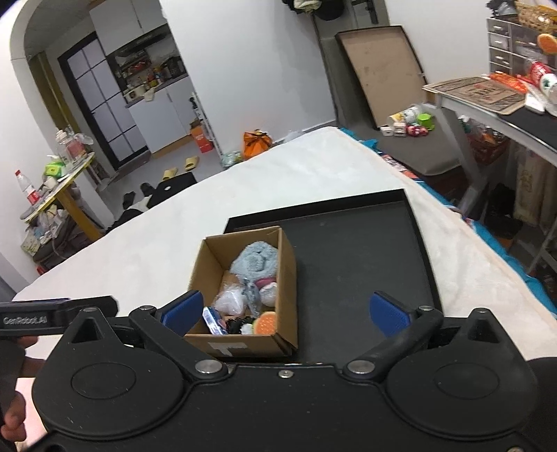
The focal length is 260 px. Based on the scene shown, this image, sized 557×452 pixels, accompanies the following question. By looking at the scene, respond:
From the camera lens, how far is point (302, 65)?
60.23 inches

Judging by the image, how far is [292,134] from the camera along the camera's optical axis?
5.442 feet

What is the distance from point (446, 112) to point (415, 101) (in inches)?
21.87

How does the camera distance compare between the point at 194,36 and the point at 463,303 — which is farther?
the point at 194,36

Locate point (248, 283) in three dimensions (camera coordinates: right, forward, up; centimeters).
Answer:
(-5.4, 38.5, -8.3)

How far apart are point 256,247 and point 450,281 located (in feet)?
1.116

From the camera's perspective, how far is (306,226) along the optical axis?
0.552m

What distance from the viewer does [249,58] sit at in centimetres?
139.8

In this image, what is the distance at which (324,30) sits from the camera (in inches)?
51.58

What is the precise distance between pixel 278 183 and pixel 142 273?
0.452m

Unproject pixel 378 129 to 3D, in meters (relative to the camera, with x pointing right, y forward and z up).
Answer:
(0.349, 0.868, 0.369)

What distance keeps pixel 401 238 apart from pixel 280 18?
1.624 metres

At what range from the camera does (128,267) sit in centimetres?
65.1

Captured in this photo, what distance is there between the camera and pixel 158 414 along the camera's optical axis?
0.120 feet

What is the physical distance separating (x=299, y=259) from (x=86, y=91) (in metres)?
3.531

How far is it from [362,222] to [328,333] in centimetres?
24.2

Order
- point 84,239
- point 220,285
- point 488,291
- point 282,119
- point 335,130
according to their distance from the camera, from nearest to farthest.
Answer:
1. point 488,291
2. point 220,285
3. point 335,130
4. point 84,239
5. point 282,119

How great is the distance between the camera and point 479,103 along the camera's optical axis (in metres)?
0.323

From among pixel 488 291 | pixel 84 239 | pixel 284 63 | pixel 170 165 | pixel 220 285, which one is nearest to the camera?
pixel 488 291

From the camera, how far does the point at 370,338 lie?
35.0 cm

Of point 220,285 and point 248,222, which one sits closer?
point 220,285

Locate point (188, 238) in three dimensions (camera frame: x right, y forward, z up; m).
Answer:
(-0.254, 0.654, -0.025)
